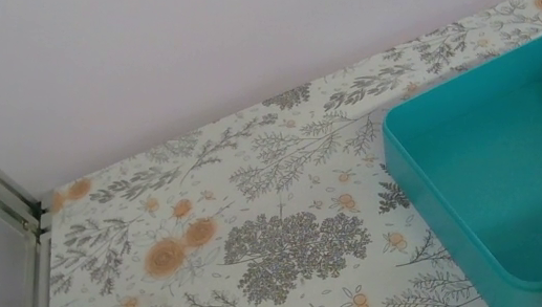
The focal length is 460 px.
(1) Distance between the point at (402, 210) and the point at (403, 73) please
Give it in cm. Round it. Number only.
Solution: 17
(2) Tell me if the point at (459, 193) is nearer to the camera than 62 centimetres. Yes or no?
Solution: Yes.
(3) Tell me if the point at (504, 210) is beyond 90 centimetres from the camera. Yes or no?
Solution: No.
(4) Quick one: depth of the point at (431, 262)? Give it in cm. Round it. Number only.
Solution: 35
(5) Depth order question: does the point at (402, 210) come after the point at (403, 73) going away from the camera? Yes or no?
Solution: No.
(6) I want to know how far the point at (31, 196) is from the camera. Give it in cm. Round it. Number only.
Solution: 54
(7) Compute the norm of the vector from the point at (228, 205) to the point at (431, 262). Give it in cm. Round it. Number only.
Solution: 19
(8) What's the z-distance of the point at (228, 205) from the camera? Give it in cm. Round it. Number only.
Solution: 44
